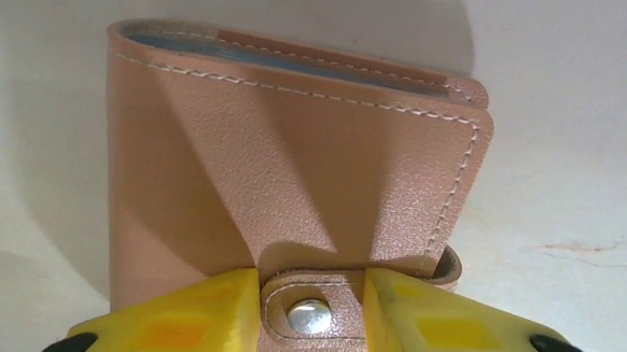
Input: What three-part shift, in the hand's frame, reaches the snap strap at (308,314)? (in meters) Number only. Use signs: + is right and down and forward.
Output: -0.001, +0.002, -0.005
